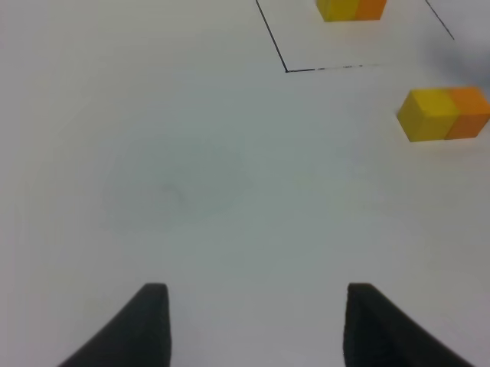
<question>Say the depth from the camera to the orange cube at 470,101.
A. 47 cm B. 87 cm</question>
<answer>A. 47 cm</answer>
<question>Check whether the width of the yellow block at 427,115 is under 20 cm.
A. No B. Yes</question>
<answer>B. Yes</answer>
